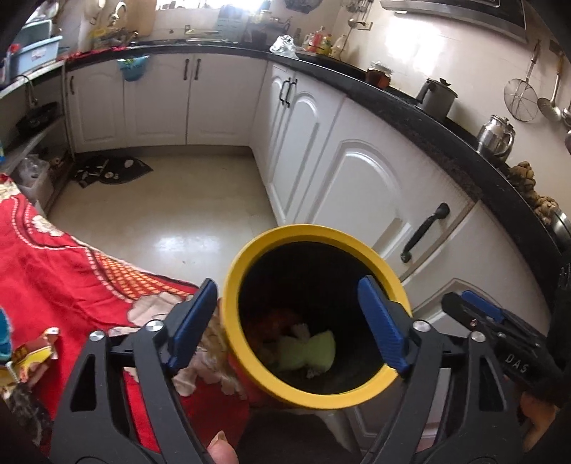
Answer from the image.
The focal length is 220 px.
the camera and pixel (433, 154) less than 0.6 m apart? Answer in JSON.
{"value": true}
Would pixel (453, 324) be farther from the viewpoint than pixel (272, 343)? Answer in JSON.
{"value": false}
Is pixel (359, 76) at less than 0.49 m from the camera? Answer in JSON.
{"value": false}
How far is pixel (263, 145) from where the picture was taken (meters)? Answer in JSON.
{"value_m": 1.103}
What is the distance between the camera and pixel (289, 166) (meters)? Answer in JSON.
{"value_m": 0.803}
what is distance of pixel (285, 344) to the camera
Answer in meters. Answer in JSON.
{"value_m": 0.419}
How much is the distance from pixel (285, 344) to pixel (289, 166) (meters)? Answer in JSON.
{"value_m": 0.612}
